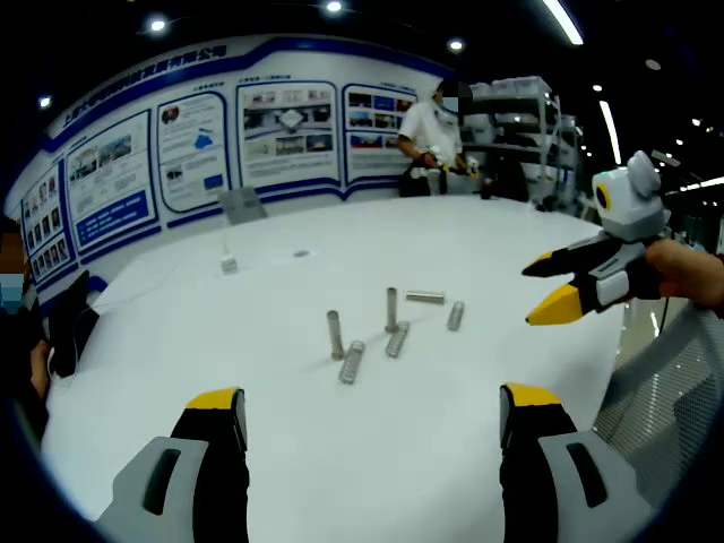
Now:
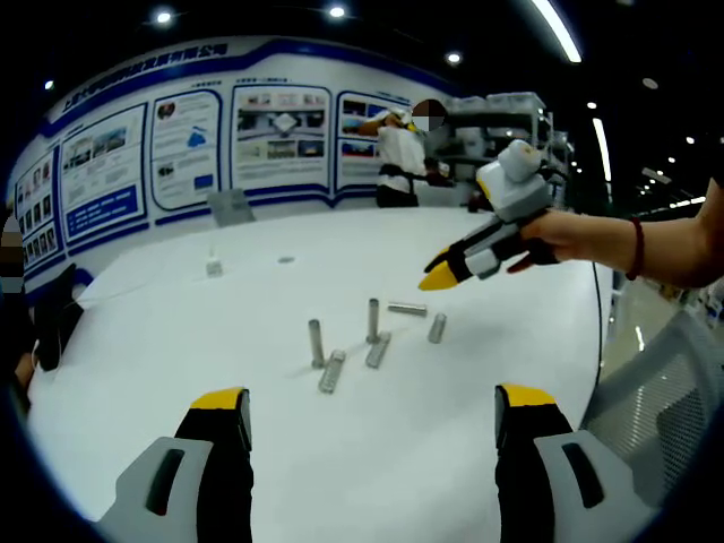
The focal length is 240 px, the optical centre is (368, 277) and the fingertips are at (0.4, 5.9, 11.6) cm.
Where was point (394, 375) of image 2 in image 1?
[413, 364]
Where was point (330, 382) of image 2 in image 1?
[350, 373]
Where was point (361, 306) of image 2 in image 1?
[379, 295]
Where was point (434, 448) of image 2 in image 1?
[453, 439]
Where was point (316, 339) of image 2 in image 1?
[334, 330]
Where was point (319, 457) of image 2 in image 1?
[339, 449]
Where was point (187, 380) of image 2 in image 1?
[202, 379]
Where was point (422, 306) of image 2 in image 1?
[440, 293]
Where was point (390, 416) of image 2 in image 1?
[410, 406]
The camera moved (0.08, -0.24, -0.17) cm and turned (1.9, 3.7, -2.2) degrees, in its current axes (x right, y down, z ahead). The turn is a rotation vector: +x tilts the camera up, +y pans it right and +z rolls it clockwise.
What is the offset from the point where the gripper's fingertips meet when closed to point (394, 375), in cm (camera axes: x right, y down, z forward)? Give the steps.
Same point in image 1: (413, 364)
Lens distortion: small
With the camera's turn undone = (413, 364) rotated by (-1.9, -3.7, 2.2) degrees = (394, 374)
Parallax in y = 374 - 375 = -1 px, too small to triangulate
Estimated depth ~ 24.2 cm
Right of the camera ~ 2.8 cm
Down from the camera ~ 10.5 cm
From the fingertips = (right, down, depth) - fingertips = (2.8, 10.5, 24.2) - (0.4, 5.9, 11.6) = (2.4, 4.6, 12.6) cm
Between the fingers? no
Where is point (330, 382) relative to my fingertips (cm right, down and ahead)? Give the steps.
Same point in image 1: (350, 373)
Lens distortion: small
With the camera's turn undone = (350, 373) rotated by (-1.9, -3.7, 2.2) degrees = (330, 382)
Parallax in x = 330 - 330 = 0 px, too small to triangulate
Estimated depth ~ 22.6 cm
Right of the camera ~ -3.8 cm
Down from the camera ~ 10.7 cm
From the fingertips = (right, down, depth) - fingertips = (-3.8, 10.7, 22.6) - (0.4, 5.9, 11.6) = (-4.2, 4.8, 11.0) cm
Between the fingers? no
